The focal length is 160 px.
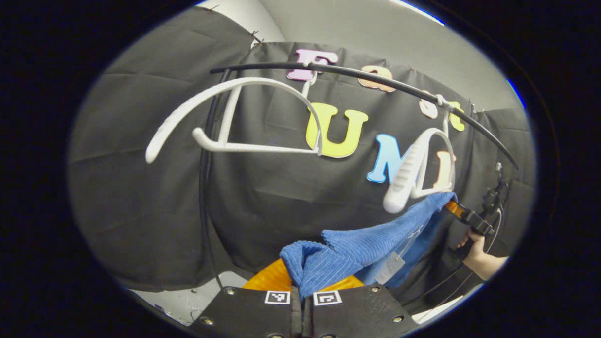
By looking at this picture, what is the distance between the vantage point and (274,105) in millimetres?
782

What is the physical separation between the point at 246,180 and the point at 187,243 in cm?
60.3

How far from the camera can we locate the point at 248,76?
0.797 meters

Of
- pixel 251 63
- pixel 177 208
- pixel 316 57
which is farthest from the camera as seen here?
pixel 316 57

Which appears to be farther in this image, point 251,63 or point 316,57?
point 316,57

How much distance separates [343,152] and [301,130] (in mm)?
251

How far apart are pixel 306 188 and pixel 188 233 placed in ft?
2.508

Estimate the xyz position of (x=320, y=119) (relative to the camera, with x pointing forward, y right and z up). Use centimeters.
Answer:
(78.1, 10.5, 29.4)

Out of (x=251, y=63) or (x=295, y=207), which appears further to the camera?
(x=295, y=207)

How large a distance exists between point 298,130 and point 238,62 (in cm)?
75.9

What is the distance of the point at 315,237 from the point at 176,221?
800 mm

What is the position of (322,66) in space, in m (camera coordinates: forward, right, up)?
(0.211, 0.036, 0.196)

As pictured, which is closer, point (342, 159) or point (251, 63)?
point (251, 63)

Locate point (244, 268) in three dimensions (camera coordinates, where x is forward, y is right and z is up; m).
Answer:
(1.009, -0.470, -0.947)

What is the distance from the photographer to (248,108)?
2.591ft

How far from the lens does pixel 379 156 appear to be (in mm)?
724

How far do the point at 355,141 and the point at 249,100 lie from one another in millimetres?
633

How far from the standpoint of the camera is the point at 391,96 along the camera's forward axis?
0.679 metres

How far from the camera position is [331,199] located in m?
0.777

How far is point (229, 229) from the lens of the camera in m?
0.904

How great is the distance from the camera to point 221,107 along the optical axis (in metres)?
0.778

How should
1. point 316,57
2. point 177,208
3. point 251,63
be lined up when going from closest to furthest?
1. point 251,63
2. point 177,208
3. point 316,57

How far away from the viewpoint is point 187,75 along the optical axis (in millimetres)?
521
